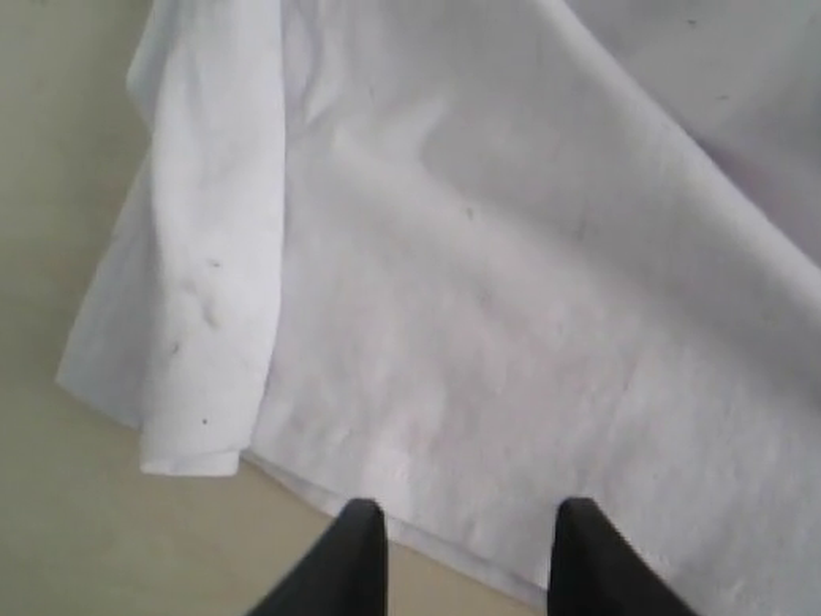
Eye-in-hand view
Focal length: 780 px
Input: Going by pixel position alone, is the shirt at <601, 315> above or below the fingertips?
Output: above
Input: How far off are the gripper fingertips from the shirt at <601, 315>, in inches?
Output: approximately 4.5 in
